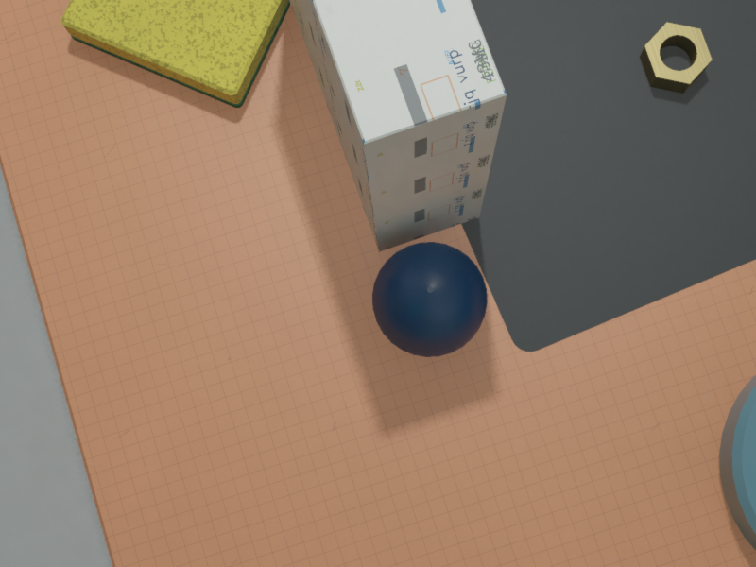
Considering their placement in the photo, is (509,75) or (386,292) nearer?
(386,292)

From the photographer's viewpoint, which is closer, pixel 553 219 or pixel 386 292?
pixel 386 292

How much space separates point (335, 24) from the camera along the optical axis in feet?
1.612

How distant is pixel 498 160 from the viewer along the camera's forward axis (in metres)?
0.698

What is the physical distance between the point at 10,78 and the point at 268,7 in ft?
0.506

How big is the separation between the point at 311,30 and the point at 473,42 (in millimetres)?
123

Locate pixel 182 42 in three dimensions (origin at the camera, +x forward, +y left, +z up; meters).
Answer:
(0.689, 0.107, 0.132)

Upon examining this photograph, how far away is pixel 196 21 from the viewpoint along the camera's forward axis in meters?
0.691

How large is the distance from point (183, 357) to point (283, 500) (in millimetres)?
94

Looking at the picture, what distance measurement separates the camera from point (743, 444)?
0.633 meters

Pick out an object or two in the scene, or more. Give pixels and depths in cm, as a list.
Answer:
- nut (679, 40): 69.6 cm

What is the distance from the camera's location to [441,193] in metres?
0.606

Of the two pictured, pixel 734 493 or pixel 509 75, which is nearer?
pixel 734 493

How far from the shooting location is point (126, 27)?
0.692 m

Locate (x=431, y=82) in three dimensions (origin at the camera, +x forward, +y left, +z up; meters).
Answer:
(0.486, -0.021, 0.077)

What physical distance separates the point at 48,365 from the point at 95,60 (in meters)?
0.716

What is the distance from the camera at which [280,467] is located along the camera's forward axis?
673mm

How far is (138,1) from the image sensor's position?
2.277ft
